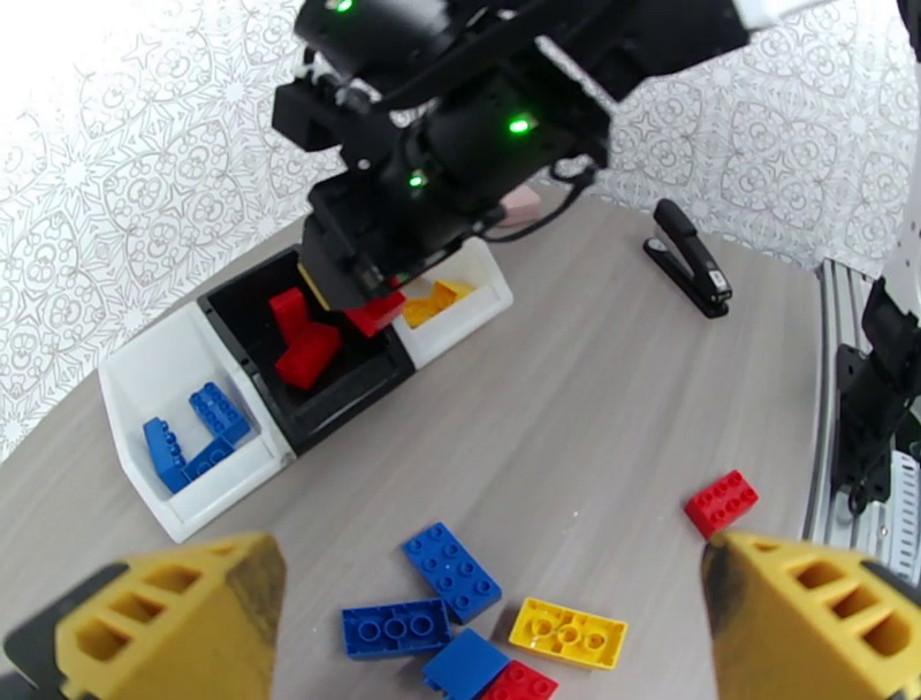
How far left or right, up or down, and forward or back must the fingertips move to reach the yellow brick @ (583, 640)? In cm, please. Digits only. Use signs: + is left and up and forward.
(-5.5, -17.7, 6.4)
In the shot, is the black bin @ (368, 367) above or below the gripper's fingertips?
above
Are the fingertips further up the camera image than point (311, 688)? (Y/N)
Y
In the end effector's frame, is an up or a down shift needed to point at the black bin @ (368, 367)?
down
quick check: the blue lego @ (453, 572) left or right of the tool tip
left
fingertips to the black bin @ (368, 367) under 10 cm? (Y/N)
N
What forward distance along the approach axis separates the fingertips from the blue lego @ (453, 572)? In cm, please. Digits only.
11.2
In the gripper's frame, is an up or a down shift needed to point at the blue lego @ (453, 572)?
down
